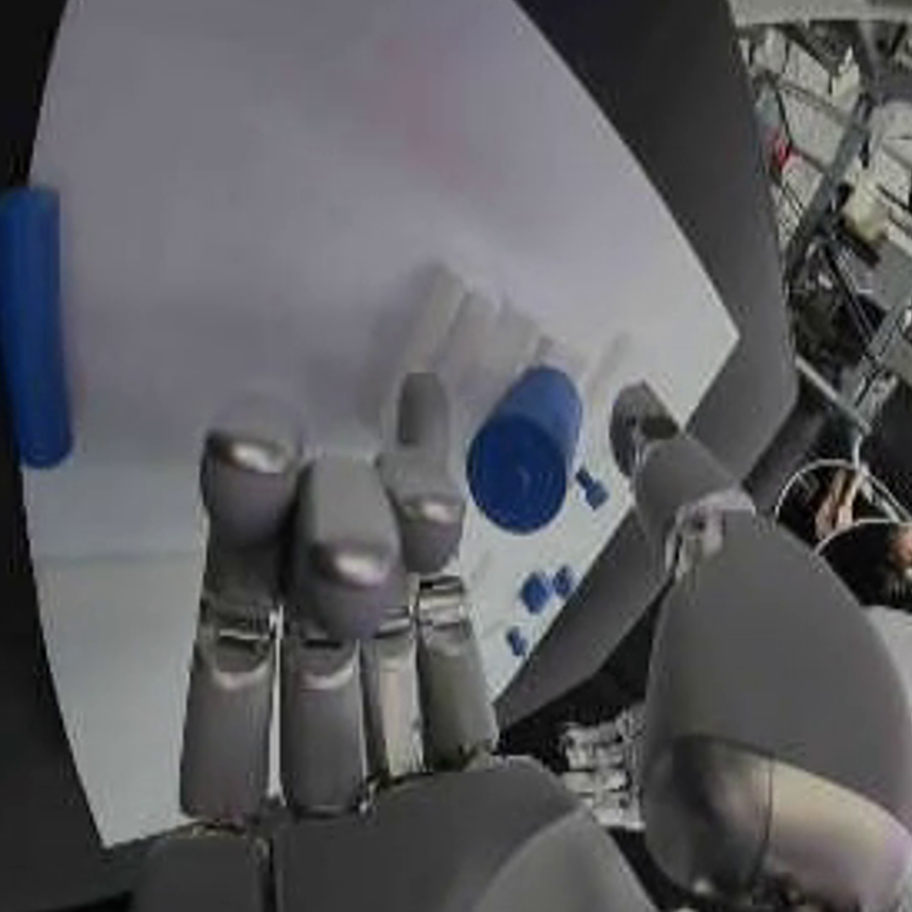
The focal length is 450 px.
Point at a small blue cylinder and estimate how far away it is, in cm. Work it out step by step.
Location: (520, 444)
Edges: (478, 432), (573, 463)
Size in the image = sqrt((573 - 478)**2 + (463 - 432)**2) = 100 px
Real size ~ 3.0 cm
Distance = focal length * real size / size in the image = 450 * 3.0 / 100 = 13.5 cm
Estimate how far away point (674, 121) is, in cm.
15.5
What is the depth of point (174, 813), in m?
0.21
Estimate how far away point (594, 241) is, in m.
0.17
